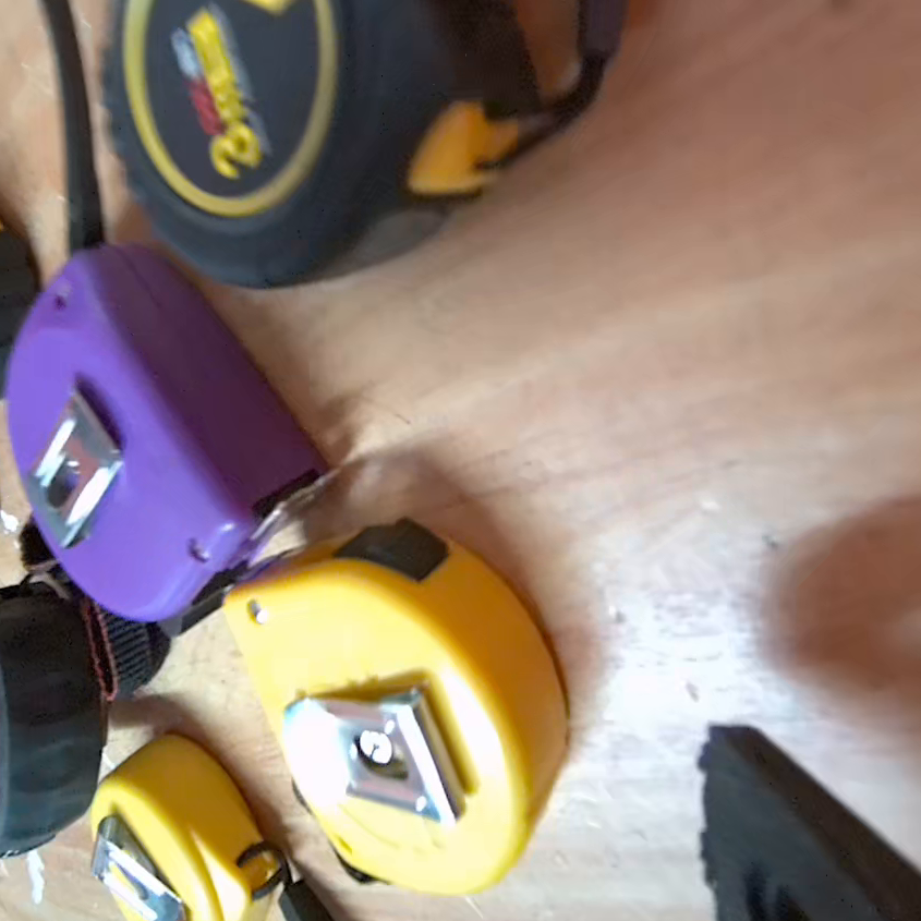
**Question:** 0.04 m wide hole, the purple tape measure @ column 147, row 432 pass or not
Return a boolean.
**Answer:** False

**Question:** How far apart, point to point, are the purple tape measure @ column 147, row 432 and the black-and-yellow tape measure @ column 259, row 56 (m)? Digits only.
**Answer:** 0.074

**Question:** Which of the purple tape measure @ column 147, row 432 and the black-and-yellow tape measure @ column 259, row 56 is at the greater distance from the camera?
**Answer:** purple tape measure

